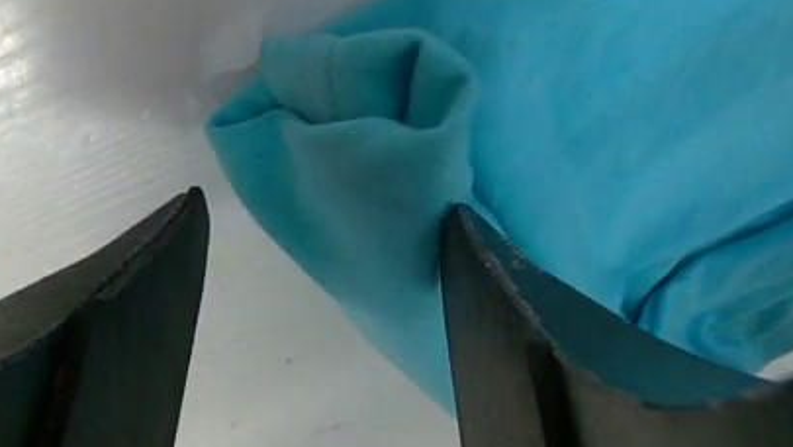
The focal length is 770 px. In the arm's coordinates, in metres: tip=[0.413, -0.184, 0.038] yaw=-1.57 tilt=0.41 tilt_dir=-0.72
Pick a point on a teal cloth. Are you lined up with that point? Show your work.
Teal cloth: at (698, 79)
Spot straight below the gripper: (312, 187)
Gap right in the image ≈ 0.103 m
Gap up in the image ≈ 0.002 m
Image right, in the arm's axes = (cos(yaw), sin(yaw)) = (cos(-1.57), sin(-1.57)) = (0.001, -1.000)
Image up, in the arm's axes = (-sin(yaw), cos(yaw)) = (1.000, 0.001)
Move = gap right · image right + gap up · image up = 0.103 · (0.001, -1.000) + 0.002 · (1.000, 0.001) = (0.002, -0.103) m
New position = tip + move = (0.413, -0.184) + (0.002, -0.103) = (0.415, -0.287) m
Distance to move = √(0.002² + (-0.103)²) = 0.103 m
Lined up (within 0.02 m)? 0.103 ≥ 0.02, so no
